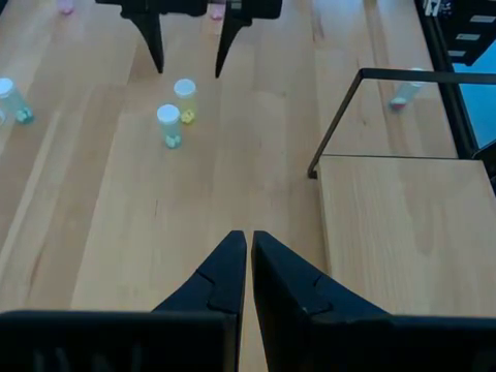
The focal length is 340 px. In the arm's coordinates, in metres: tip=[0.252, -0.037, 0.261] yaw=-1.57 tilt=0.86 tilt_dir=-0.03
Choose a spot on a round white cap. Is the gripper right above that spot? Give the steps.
Round white cap: at (184, 87)
Where the gripper would land: (218, 334)
Gap right in the picture: about -0.046 m
Gap up in the picture: about 0.277 m
Picture right, in the arm's axes = (cos(yaw), sin(yaw)) = (cos(-1.57), sin(-1.57)) = (0.001, -1.000)
Picture up, in the arm's axes = (-sin(yaw), cos(yaw)) = (1.000, 0.001)
Move = gap right * picture right + gap up * picture up = -0.046 * (0.001, -1.000) + 0.277 * (1.000, 0.001) = (0.277, 0.046) m
New position = tip + move = (0.252, -0.037) + (0.277, 0.046) = (0.529, 0.009) m
Length of the move = sqrt(0.277^2 + 0.046^2) = 0.281 m
Lined up (within 0.02 m)? 0.281 >= 0.02, so no
